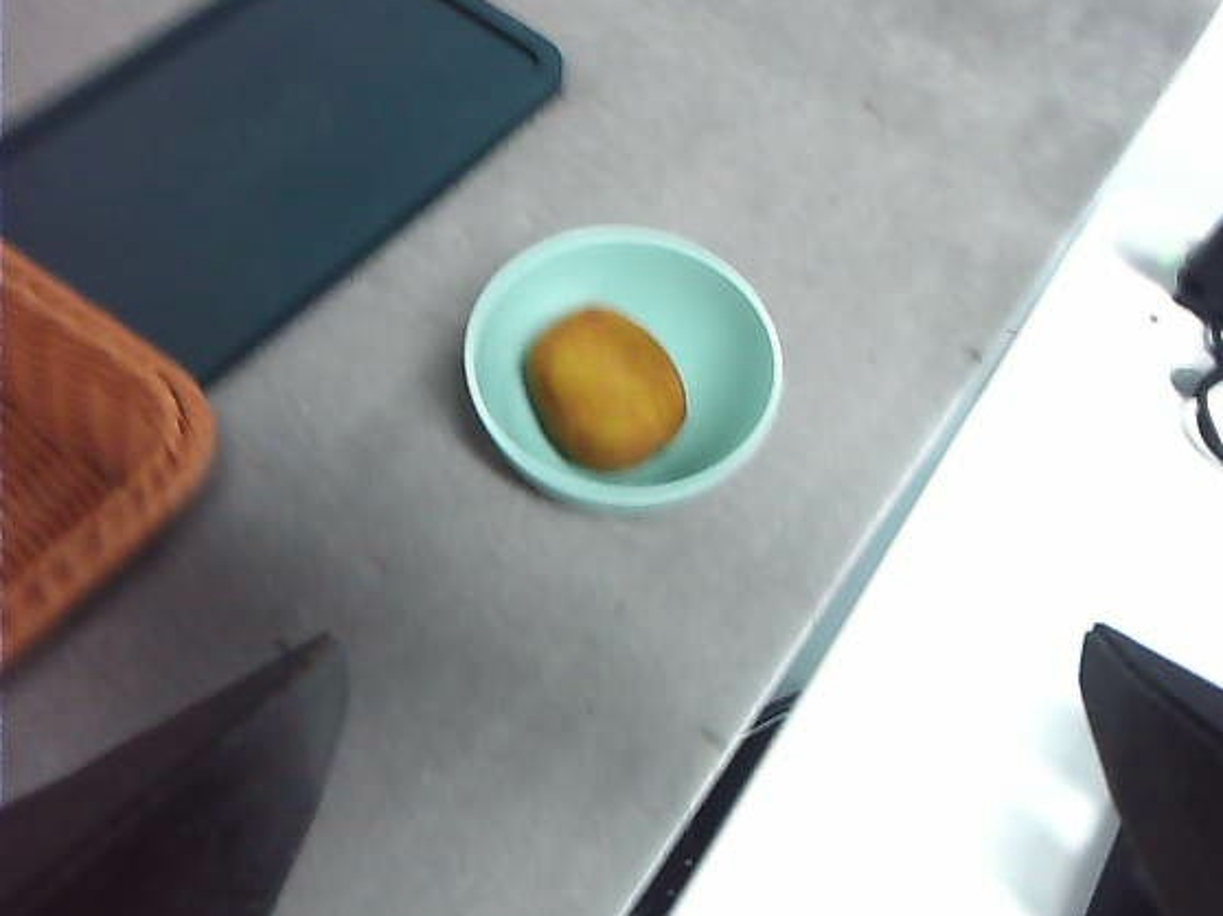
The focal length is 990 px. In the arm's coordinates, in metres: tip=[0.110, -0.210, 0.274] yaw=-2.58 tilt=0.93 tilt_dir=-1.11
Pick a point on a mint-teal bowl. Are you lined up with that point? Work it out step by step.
Mint-teal bowl: pixel (739, 318)
Spot straight below the gripper: (627, 905)
Gap right in the picture ≈ 0.036 m
Gap up in the picture ≈ 0.217 m
Picture right, in the arm's axes = (cos(yaw), sin(yaw)) = (cos(-2.58), sin(-2.58)) = (-0.846, -0.533)
Picture up, in the arm's axes = (-sin(yaw), cos(yaw)) = (0.533, -0.846)
Move = gap right * picture right + gap up * picture up = 0.036 * (-0.846, -0.533) + 0.217 * (0.533, -0.846) = (0.085, -0.203) m
Target = tip + move = (0.110, -0.210) + (0.085, -0.203) = (0.195, -0.413) m
Length of the move = sqrt(0.085^2 + (-0.203)^2) = 0.220 m
Lined up (within 0.02 m)? 0.220 >= 0.02, so no
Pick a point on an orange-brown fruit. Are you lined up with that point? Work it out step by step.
Orange-brown fruit: pixel (608, 386)
Spot straight below the gripper: (627, 905)
Gap right in the picture ≈ -0.017 m
Gap up in the picture ≈ 0.176 m
Picture right, in the arm's axes = (cos(yaw), sin(yaw)) = (cos(-2.58), sin(-2.58)) = (-0.846, -0.533)
Picture up, in the arm's axes = (-sin(yaw), cos(yaw)) = (0.533, -0.846)
Move = gap right * picture right + gap up * picture up = -0.017 * (-0.846, -0.533) + 0.176 * (0.533, -0.846) = (0.108, -0.140) m
Target = tip + move = (0.110, -0.210) + (0.108, -0.140) = (0.218, -0.350) m
Length of the move = sqrt(0.108^2 + (-0.140)^2) = 0.177 m
Lined up (within 0.02 m)? 0.177 >= 0.02, so no
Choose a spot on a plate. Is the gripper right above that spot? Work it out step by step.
Plate: pixel (264, 130)
Spot straight below the gripper: (627, 905)
Gap right in the picture ≈ -0.185 m
Gap up in the picture ≈ 0.324 m
Picture right, in the arm's axes = (cos(yaw), sin(yaw)) = (cos(-2.58), sin(-2.58)) = (-0.846, -0.533)
Picture up, in the arm's axes = (-sin(yaw), cos(yaw)) = (0.533, -0.846)
Move = gap right * picture right + gap up * picture up = -0.185 * (-0.846, -0.533) + 0.324 * (0.533, -0.846) = (0.329, -0.175) m
Target = tip + move = (0.110, -0.210) + (0.329, -0.175) = (0.439, -0.385) m
Length of the move = sqrt(0.329^2 + (-0.175)^2) = 0.373 m
Lined up (within 0.02 m)? 0.373 >= 0.02, so no
